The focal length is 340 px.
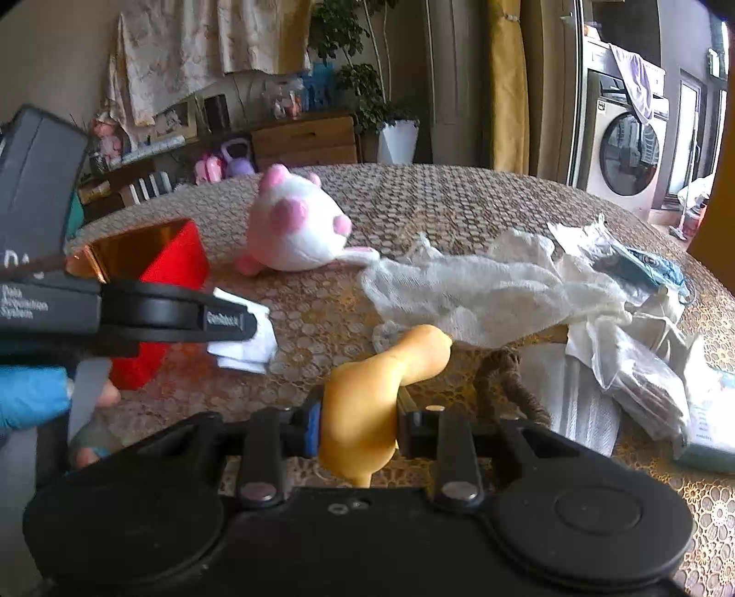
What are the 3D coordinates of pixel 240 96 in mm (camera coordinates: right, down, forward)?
(-677, -1217, 1540)

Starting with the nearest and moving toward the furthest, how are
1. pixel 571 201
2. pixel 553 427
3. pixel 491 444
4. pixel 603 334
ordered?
pixel 491 444 → pixel 553 427 → pixel 603 334 → pixel 571 201

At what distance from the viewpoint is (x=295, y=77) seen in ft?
4.781

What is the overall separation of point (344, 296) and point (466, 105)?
1.495 meters

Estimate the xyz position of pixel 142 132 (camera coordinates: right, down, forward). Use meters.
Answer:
(-1.274, -1.060, 1.482)

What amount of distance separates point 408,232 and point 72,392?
345 millimetres

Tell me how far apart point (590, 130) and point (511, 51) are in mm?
507

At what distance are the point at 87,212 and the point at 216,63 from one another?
3.773ft

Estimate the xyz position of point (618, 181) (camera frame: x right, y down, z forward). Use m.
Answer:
(1.319, -0.683, 1.293)

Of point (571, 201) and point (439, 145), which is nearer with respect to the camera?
point (571, 201)

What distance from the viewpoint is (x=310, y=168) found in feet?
2.036

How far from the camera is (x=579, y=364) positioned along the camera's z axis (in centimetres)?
17.3

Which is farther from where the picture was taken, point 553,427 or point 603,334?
point 603,334

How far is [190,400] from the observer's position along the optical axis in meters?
0.213

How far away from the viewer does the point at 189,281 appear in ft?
0.994

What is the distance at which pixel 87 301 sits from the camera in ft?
0.298

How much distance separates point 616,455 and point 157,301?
24.8 centimetres

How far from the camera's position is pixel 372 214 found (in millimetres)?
421

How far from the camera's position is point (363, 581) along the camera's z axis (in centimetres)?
3.7

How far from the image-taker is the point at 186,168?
1604 mm

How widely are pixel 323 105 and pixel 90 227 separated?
1423 mm

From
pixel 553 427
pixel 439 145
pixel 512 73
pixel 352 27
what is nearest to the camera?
pixel 553 427
